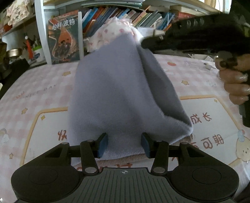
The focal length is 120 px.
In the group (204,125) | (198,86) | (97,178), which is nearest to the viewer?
(97,178)

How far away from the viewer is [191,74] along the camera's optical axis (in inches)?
14.22

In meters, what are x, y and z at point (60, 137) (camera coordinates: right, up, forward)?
(-0.121, -0.055, 0.191)

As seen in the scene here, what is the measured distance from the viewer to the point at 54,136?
191 millimetres

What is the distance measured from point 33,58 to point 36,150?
603 millimetres

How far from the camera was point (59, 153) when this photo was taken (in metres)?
0.077

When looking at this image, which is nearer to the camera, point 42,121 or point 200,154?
point 200,154

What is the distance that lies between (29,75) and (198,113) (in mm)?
669

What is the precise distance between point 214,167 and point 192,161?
1.6 centimetres

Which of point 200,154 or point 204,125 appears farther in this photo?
point 204,125

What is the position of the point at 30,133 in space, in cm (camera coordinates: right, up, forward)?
(-21.2, -5.7, 19.2)

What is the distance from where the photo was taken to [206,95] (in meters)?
0.277

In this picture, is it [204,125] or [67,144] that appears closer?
[67,144]

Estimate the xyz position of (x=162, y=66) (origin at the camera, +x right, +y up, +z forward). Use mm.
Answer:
(134, 146, 388)

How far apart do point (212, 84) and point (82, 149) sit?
423 millimetres

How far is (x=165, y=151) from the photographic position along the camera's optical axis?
0.261 feet

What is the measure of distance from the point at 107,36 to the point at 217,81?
0.454 m

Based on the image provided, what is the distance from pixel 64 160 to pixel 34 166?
0.023 meters

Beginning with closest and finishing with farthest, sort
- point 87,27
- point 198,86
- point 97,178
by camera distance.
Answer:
point 97,178 → point 198,86 → point 87,27

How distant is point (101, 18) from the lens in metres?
0.427

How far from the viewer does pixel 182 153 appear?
7.3 centimetres

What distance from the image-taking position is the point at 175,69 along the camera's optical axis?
377mm

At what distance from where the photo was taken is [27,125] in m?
0.206
